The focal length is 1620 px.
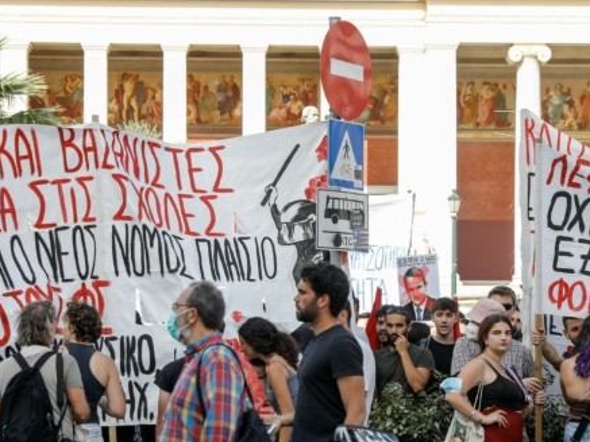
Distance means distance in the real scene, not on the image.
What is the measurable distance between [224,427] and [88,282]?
4.08 meters

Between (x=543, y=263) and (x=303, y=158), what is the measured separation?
1.78m

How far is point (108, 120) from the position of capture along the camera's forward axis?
184 feet

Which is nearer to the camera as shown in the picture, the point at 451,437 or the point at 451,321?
the point at 451,437

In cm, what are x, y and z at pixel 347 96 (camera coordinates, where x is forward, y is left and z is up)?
(993, -32, 76)

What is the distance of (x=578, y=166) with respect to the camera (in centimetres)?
984

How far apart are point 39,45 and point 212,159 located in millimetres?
45325

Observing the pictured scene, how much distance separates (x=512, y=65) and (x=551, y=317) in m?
46.6

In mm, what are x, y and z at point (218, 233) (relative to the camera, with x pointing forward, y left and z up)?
(10404, 491, -83)

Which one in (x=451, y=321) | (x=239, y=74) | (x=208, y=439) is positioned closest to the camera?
(x=208, y=439)

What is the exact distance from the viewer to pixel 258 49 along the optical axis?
179ft

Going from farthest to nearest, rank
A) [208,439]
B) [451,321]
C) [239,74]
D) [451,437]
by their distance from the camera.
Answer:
1. [239,74]
2. [451,321]
3. [451,437]
4. [208,439]

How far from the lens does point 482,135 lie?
55860 mm

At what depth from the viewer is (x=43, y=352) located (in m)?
8.38

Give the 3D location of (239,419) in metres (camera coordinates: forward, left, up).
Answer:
(6.23, 0.21, -0.77)

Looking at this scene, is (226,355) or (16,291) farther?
(16,291)

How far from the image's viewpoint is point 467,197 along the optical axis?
55.4 meters

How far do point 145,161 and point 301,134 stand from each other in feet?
3.33

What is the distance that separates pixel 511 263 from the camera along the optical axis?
179 feet

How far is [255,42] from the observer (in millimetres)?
54468

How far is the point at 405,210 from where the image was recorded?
65.0 feet

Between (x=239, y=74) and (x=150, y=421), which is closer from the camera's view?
(x=150, y=421)

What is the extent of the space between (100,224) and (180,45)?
4494 centimetres
